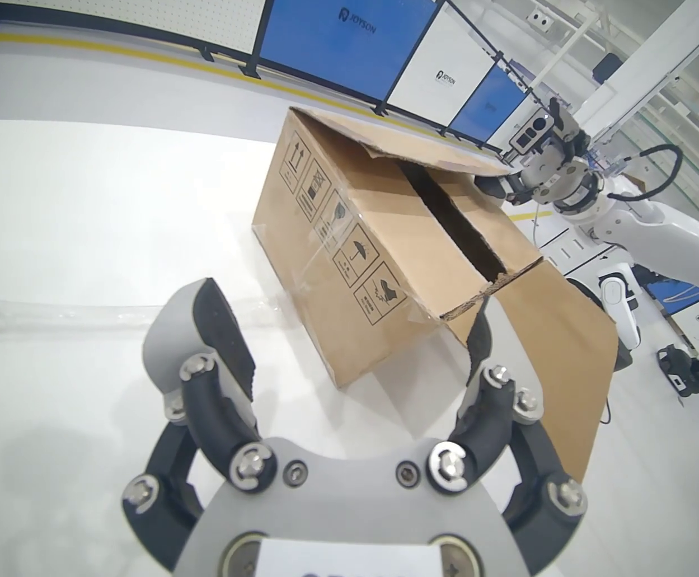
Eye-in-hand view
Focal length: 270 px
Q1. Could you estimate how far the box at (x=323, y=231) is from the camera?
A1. About 24.4 centimetres.

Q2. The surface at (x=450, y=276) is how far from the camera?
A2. About 21.4 centimetres.

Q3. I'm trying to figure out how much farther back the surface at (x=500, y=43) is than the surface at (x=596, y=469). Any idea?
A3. About 305.2 centimetres.

